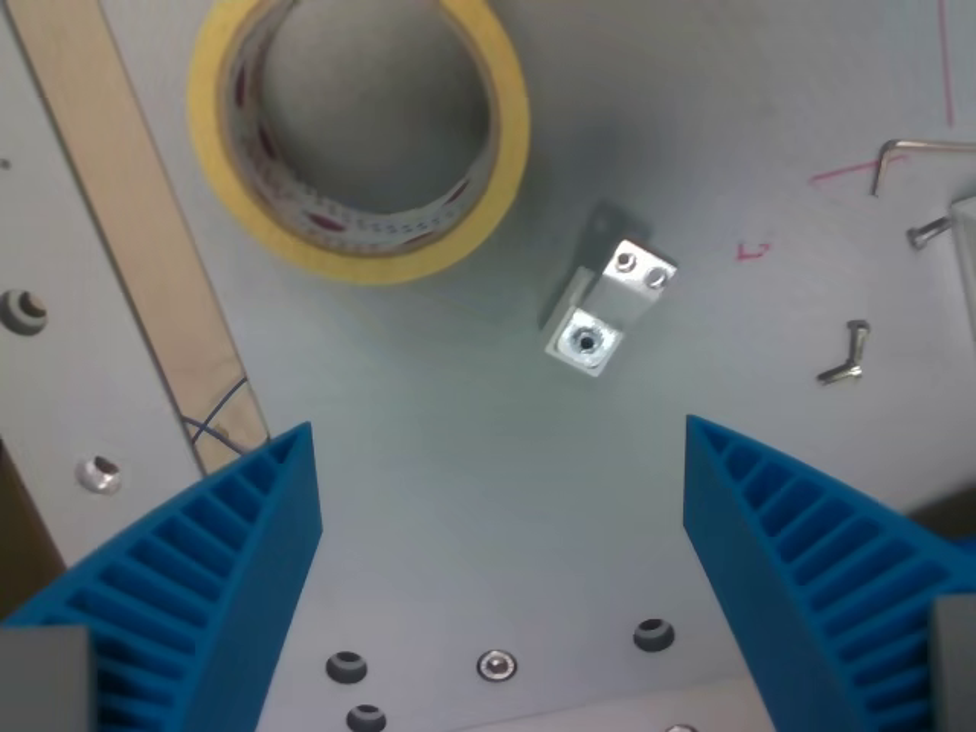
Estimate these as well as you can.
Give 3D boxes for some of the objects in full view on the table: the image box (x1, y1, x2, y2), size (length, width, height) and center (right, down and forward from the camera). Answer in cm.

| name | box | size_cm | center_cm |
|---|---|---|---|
| small metal bracket | [546, 239, 677, 377] | [5.0, 2.5, 3.2] | [4.1, -2.4, 33.1] |

